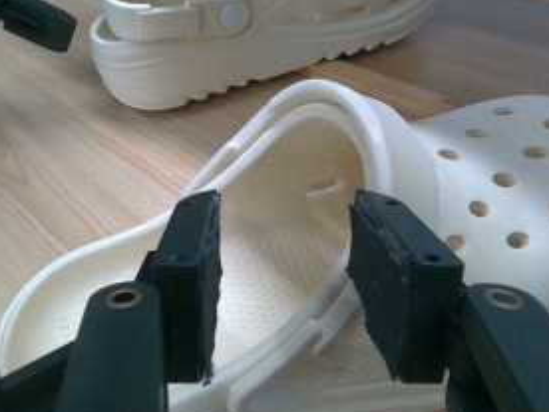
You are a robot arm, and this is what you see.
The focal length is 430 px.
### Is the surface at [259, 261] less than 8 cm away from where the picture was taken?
No.

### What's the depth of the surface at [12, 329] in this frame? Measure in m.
0.148

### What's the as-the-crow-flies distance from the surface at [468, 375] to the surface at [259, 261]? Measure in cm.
12.8

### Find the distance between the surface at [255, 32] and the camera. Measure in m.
0.288

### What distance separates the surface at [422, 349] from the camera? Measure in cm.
7.6

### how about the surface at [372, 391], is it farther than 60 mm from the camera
Yes.

